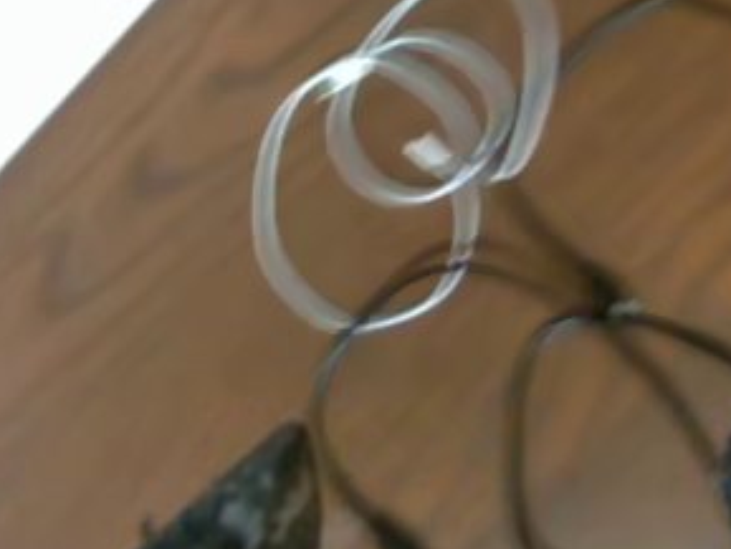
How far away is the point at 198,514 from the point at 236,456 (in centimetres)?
40.3

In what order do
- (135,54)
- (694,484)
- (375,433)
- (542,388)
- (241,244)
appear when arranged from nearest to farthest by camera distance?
(694,484), (542,388), (375,433), (241,244), (135,54)

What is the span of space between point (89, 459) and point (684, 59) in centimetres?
39.7

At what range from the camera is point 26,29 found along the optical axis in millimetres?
474

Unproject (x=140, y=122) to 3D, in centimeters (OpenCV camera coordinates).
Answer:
(-13.1, -9.1, 50.9)

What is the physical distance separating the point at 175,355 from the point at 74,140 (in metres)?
0.151

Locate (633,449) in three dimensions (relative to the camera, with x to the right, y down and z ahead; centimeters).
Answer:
(12.5, 8.1, 37.5)

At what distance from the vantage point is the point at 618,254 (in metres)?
0.380

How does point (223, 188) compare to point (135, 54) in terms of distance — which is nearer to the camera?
point (223, 188)

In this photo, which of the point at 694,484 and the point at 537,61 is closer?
the point at 694,484

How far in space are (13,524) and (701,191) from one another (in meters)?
0.438

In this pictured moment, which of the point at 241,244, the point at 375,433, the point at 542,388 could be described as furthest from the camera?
the point at 241,244

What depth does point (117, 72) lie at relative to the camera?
20.40 inches

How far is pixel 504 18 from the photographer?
1.344ft

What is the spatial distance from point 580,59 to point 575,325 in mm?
131

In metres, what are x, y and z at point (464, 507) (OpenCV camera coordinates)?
(0.050, 0.114, 0.411)

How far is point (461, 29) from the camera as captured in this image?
420 mm

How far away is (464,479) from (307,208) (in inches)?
6.48

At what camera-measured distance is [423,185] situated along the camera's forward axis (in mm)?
426

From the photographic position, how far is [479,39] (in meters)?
0.416

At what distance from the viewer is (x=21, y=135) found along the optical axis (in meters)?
0.538

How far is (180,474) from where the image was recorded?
1.592 ft

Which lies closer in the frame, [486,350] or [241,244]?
[486,350]
